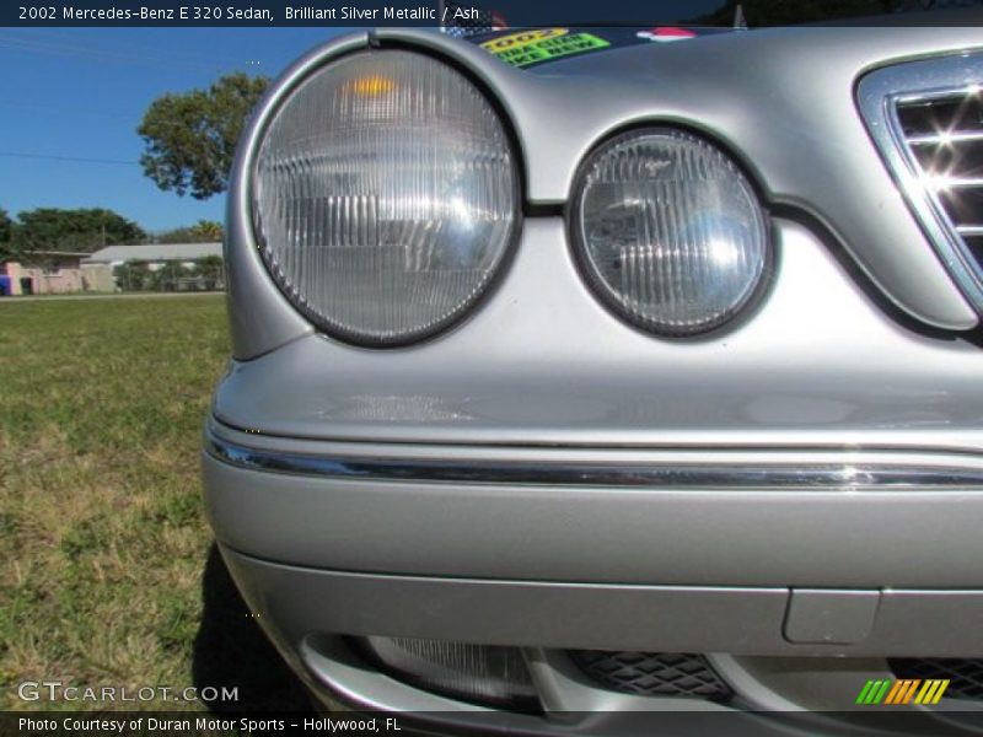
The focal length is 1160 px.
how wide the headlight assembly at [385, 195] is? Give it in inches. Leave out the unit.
8.3
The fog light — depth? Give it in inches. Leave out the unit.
36.4
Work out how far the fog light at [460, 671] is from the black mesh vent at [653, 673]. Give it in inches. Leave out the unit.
6.1
